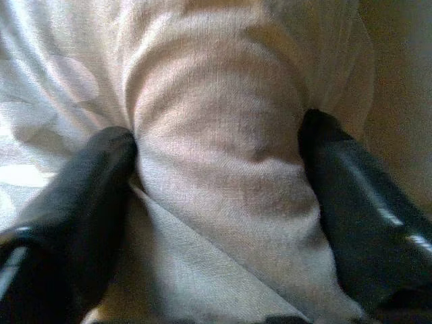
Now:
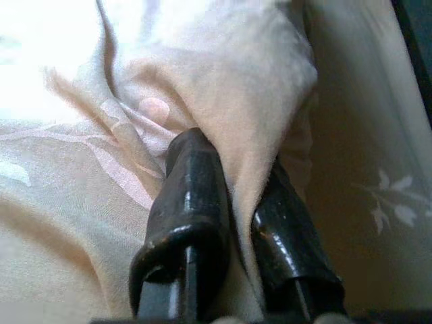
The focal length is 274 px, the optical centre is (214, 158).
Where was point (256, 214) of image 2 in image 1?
moved
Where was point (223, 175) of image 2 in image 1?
moved
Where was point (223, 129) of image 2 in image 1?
moved
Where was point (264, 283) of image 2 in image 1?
on the gripper
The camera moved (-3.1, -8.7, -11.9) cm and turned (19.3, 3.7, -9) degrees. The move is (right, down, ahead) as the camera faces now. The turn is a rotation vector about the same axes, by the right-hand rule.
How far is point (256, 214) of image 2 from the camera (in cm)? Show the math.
In image 1: it moved, so can't triangulate
Depth by eye ~ 5.8 cm
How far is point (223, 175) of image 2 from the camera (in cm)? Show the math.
In image 1: it moved, so can't triangulate
Depth by eye ~ 6.3 cm
